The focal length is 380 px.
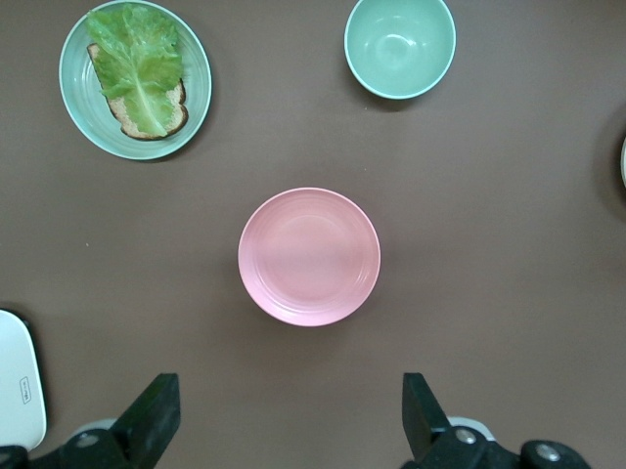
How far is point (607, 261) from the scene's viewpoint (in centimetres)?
54.8

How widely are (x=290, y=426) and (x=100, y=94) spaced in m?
0.560

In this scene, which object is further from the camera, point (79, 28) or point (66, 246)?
point (66, 246)

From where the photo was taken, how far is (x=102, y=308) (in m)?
0.568

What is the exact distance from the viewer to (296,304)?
0.556 meters

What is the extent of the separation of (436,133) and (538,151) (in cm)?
14.5

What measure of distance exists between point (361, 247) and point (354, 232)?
0.95 inches

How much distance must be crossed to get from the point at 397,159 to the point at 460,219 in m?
0.124

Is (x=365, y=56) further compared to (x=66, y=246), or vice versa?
(x=66, y=246)

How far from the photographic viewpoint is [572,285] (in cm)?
55.4

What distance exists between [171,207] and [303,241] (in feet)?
0.643

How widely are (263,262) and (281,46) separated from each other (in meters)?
0.298

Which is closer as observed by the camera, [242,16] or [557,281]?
[242,16]

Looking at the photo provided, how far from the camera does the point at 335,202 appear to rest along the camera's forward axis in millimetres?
529

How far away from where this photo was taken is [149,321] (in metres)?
0.571

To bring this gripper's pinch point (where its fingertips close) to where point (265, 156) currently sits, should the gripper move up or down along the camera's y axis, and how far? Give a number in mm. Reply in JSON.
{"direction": "up", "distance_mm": 177}

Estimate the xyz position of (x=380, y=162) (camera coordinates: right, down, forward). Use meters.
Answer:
(0.091, -0.107, 0.531)

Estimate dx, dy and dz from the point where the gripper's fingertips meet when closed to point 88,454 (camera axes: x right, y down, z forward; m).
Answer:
(-0.049, -0.006, -0.067)

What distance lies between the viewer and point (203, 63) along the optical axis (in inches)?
19.73

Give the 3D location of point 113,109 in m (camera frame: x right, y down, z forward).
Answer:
(-0.269, -0.172, 0.500)

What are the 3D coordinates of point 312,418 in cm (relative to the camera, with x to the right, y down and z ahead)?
(-0.6, 28.3, 59.3)

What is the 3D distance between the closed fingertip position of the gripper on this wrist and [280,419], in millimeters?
487

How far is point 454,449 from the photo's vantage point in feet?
0.322

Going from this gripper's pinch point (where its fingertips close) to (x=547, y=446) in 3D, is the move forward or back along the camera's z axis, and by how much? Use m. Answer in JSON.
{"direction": "back", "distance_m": 0.068}

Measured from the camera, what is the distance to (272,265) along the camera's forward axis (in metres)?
0.553
